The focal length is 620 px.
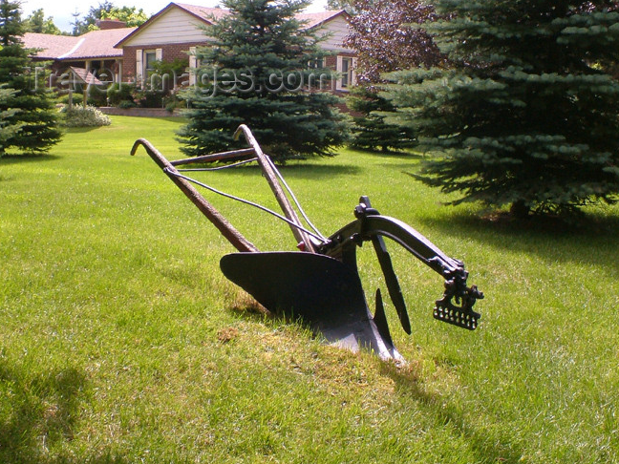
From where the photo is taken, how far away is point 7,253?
16.4 feet

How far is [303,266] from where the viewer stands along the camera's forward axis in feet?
11.4

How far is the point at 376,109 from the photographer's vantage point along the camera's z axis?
1936cm

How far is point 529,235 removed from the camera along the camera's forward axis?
7114mm

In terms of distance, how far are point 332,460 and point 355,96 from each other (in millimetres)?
18663

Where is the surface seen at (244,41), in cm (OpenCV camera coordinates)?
(-144, -418, 1362)

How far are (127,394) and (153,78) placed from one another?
30973 mm

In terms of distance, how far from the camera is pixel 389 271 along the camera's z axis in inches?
116

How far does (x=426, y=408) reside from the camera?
2.86 meters

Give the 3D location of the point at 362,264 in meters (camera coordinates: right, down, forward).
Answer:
(0.46, 0.28, 5.36)

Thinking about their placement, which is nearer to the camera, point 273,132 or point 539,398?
point 539,398

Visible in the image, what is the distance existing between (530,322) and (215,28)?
11.3 metres

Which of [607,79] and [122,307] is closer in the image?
[122,307]

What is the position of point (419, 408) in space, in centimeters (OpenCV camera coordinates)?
(51, 81, 286)

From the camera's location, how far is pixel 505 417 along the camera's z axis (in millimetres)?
2812

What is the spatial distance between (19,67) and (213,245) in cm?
1139

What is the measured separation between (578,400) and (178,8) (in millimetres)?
32180

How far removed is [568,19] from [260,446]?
5.86 m

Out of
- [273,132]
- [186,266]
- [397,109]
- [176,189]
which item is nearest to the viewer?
[186,266]

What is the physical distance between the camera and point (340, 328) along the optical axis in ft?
11.8

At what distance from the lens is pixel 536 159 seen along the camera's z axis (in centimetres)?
712

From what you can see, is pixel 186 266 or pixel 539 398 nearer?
pixel 539 398

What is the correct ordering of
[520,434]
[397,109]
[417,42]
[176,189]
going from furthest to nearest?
[417,42], [176,189], [397,109], [520,434]
